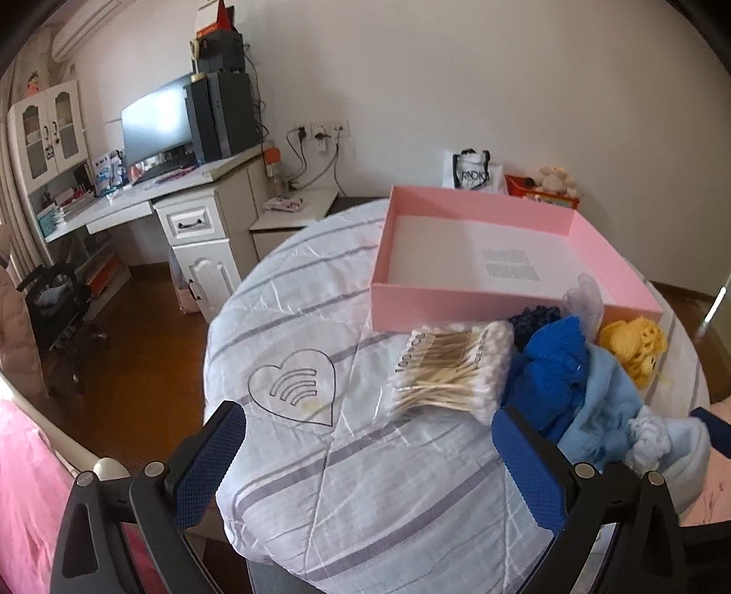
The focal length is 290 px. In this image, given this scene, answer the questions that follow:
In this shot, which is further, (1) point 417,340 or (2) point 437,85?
(2) point 437,85

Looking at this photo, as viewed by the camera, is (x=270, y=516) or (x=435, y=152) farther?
(x=435, y=152)

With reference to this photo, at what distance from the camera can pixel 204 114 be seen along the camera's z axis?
95.0cm

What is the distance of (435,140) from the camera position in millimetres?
1304

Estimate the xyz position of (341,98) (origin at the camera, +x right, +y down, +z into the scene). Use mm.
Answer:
(-115, -964, 1205)

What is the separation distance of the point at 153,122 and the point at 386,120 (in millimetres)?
1266

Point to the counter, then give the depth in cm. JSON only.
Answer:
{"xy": [347, 484], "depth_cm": 14.6}

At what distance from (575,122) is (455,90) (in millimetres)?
684

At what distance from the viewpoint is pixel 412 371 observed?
0.200m

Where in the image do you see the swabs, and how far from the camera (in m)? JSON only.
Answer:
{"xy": [454, 370], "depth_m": 0.194}

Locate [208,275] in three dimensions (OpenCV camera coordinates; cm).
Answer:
(-71.1, -10.9, 121.9)

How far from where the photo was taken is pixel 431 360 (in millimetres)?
205

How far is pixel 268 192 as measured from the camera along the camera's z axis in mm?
1363

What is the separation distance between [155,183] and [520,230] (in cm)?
136.3

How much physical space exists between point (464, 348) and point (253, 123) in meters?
1.459

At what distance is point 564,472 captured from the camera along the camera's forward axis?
2.28 inches

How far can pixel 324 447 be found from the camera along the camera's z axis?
0.541 ft

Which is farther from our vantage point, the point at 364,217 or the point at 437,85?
the point at 437,85

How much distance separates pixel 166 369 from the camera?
1177 mm
